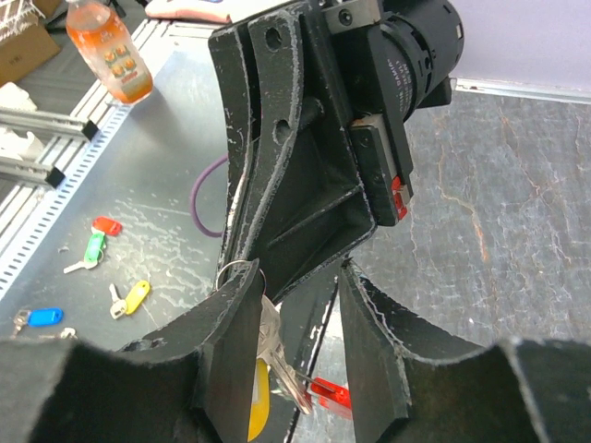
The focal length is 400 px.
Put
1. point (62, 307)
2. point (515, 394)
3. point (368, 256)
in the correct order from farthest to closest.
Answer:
point (62, 307) > point (368, 256) > point (515, 394)

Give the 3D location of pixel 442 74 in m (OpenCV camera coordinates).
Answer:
(0.083, -0.083, 0.222)

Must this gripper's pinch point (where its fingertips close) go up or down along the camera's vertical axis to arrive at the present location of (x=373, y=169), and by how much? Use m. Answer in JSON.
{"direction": "up", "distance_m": 0.039}

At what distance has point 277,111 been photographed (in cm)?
15.1

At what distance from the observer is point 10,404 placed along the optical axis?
3.1cm

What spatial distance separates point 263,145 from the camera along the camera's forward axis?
156 mm

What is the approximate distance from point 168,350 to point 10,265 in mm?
684

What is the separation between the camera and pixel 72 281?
57.9 centimetres

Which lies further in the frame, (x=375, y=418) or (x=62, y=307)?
(x=62, y=307)

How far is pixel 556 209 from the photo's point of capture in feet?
1.660

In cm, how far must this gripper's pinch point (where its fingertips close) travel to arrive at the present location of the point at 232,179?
4.8

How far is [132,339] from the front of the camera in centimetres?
51.9

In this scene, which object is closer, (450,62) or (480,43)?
(450,62)

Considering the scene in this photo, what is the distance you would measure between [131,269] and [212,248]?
0.121 meters

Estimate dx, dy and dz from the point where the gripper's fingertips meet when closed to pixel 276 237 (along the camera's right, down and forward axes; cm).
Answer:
(-0.9, -1.1, 1.1)

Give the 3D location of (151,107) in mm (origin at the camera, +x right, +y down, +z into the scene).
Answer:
(-263, -209, 737)

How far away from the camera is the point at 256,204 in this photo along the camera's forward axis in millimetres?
154

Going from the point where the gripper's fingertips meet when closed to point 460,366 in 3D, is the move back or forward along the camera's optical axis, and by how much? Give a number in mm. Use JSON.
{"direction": "back", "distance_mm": 108}

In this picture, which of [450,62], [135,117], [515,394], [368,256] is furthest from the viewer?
[135,117]

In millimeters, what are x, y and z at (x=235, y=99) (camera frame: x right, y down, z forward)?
(-24, -50, 165)

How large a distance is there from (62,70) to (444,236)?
2.379 metres

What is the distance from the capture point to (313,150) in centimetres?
17.1

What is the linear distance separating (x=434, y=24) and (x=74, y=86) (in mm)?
2336

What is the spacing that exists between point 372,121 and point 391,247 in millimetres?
380

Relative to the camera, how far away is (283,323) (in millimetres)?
495

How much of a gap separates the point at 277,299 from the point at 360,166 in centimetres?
6.6

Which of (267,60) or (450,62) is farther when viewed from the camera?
(450,62)
